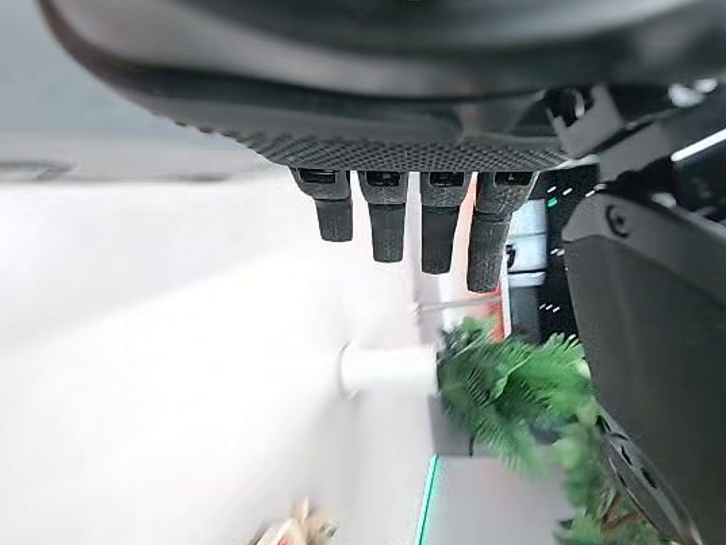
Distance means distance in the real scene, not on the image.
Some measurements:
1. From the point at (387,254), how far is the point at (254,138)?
Approx. 11.0 centimetres
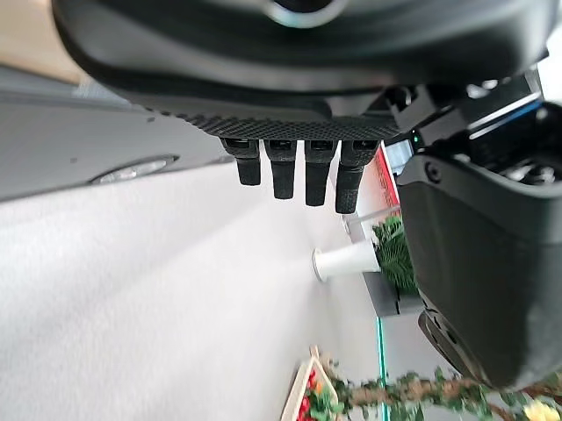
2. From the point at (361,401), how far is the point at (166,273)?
Approx. 110.1 centimetres
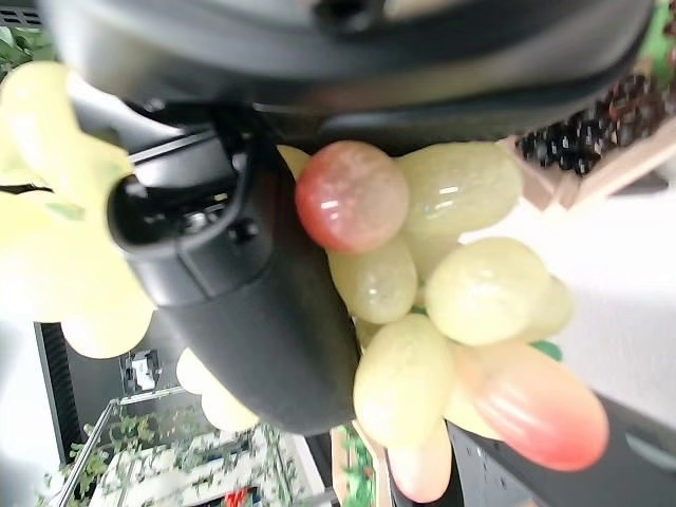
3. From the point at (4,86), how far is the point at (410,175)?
Approx. 9.1 centimetres
